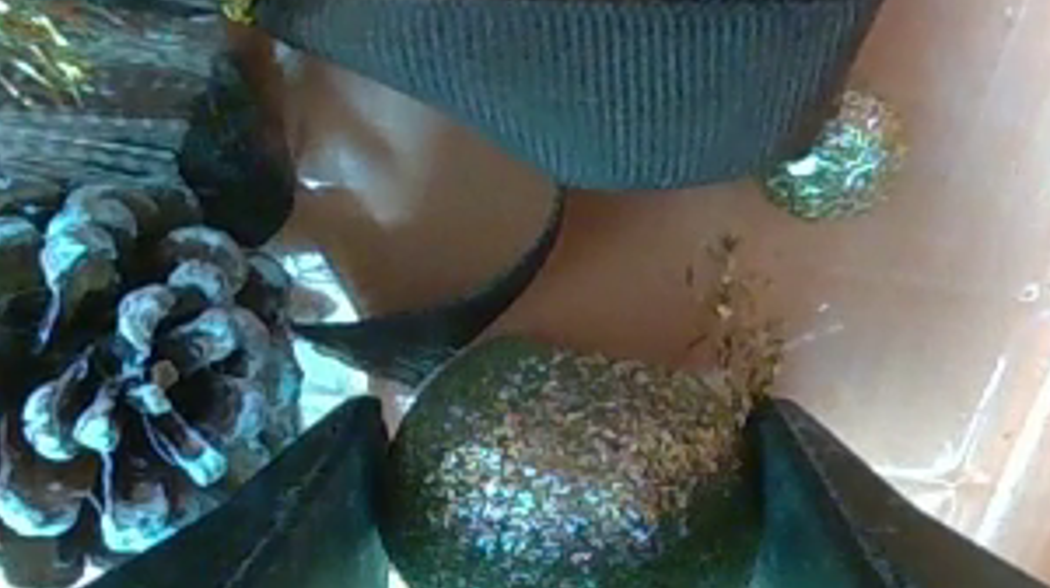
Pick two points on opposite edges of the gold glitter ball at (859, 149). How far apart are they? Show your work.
Physical size ≈ 1.4 cm
Edges: (800, 215), (894, 111)
Size in pixels = √((894 − 800)² + (215 − 111)²) = 140 px
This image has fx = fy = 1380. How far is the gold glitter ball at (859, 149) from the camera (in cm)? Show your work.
Depth = focal length × physical size ÷ size in pixels = 1380 × 1.4 ÷ 140 = 13.8 cm
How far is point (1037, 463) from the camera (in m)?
0.16
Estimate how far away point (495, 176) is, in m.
0.14
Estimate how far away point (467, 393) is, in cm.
13.3
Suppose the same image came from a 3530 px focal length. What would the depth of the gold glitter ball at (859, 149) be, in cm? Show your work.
Depth = focal length × physical size ÷ size in pixels = 3530 × 1.4 ÷ 140 = 35.3 cm
